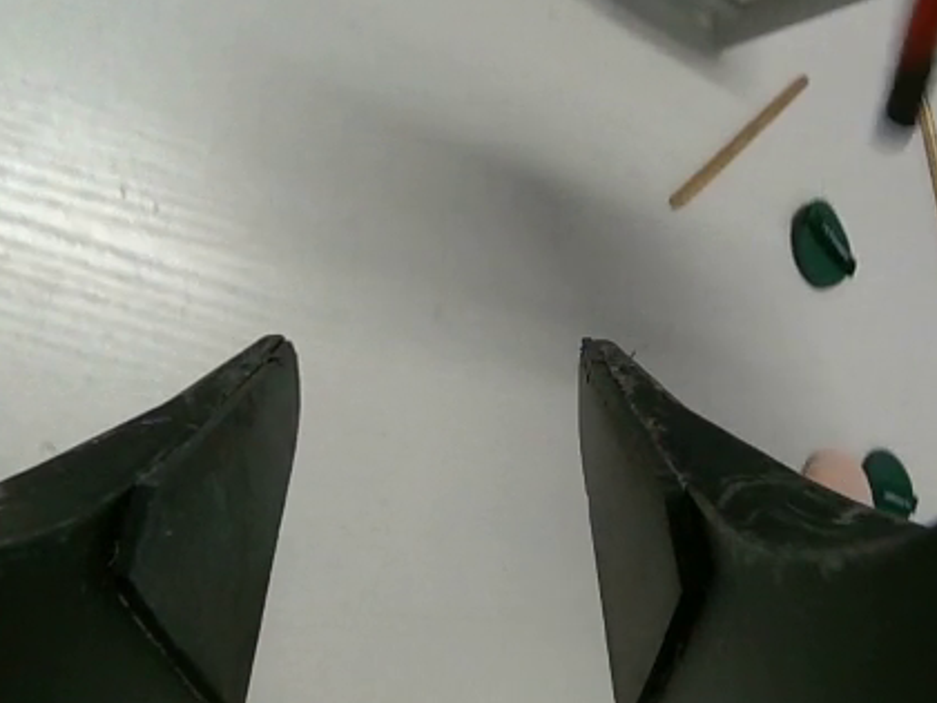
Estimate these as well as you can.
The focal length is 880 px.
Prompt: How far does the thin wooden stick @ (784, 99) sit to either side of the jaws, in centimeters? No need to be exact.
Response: right: 19 centimeters

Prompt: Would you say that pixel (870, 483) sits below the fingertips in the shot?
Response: yes

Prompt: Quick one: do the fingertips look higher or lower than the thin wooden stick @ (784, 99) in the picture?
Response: lower

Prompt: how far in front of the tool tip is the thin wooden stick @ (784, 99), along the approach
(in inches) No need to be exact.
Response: 12 inches

